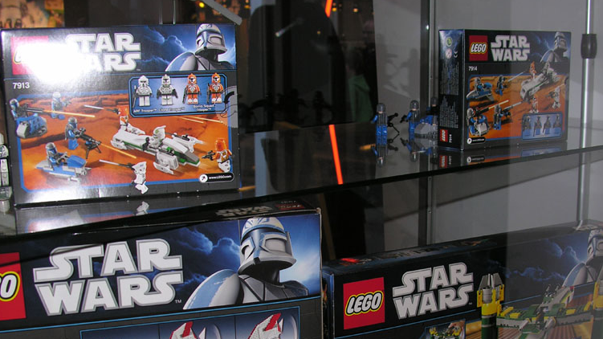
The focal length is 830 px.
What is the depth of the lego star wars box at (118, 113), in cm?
71.5
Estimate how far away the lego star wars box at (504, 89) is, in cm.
107.9
